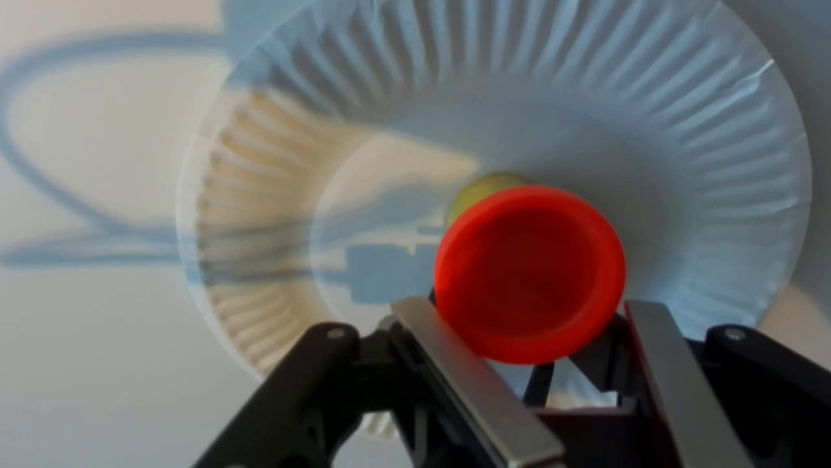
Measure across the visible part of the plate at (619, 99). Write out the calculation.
True size ≈ 21.0 cm
Opposite edges: (179, 198), (806, 143)
Apparent size = √((806 − 179)² + (198 − 143)²) = 629 px
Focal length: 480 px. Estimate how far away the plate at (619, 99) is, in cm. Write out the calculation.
Depth = focal length × true size / apparent size = 480 × 21.0 / 629 = 16.0 cm
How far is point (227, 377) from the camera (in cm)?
24.3
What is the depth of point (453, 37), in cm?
14.0
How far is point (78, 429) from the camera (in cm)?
27.4
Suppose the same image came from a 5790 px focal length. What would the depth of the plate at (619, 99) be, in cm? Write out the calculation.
Depth = focal length × true size / apparent size = 5790 × 21.0 / 629 = 193.3 cm
